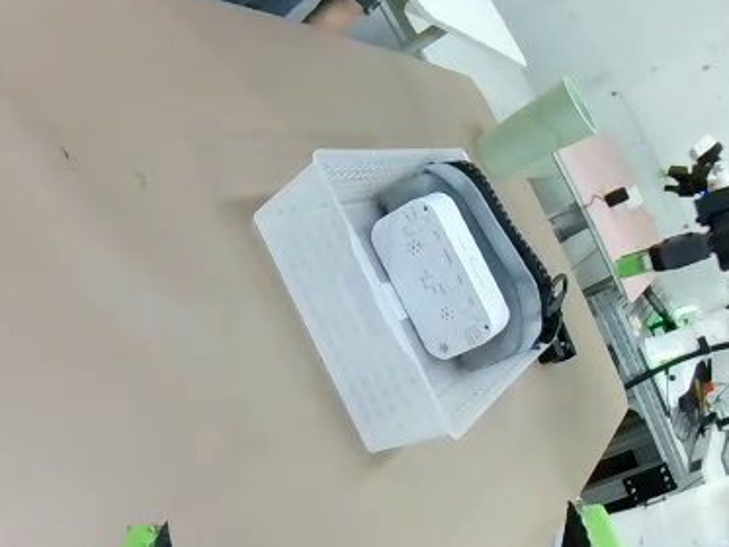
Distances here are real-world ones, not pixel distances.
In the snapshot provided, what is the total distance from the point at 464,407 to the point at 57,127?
34.0 centimetres

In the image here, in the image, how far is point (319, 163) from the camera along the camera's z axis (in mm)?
463

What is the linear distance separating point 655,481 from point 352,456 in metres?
2.151

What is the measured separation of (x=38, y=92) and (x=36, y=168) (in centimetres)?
5.9

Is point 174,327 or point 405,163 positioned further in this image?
point 405,163

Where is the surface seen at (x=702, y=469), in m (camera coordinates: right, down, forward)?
(1.221, 0.681, 2.275)

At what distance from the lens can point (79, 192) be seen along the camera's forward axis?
1.276 feet

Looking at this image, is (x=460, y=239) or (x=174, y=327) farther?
(x=460, y=239)

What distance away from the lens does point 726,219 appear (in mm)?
707

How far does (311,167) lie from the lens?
0.466m

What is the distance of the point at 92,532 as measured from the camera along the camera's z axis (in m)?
0.302

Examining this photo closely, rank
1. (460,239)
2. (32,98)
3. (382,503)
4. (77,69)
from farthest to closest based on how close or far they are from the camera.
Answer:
(460,239), (382,503), (77,69), (32,98)

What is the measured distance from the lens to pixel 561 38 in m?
2.816

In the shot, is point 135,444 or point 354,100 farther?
point 354,100

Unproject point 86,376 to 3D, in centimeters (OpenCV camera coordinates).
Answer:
(-14.1, 5.2, 34.0)

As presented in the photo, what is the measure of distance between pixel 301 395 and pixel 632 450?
7.833ft

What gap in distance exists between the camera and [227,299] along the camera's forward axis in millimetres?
450

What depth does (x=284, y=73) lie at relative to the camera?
0.645 m

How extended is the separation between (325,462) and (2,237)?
9.76 inches

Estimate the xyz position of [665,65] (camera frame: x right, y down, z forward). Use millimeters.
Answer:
(1231, -855, 2637)

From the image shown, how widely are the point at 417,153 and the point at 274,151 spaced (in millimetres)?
124

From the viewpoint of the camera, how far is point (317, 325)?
49.7 centimetres

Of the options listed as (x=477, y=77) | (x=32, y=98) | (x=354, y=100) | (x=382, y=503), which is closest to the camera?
(x=32, y=98)
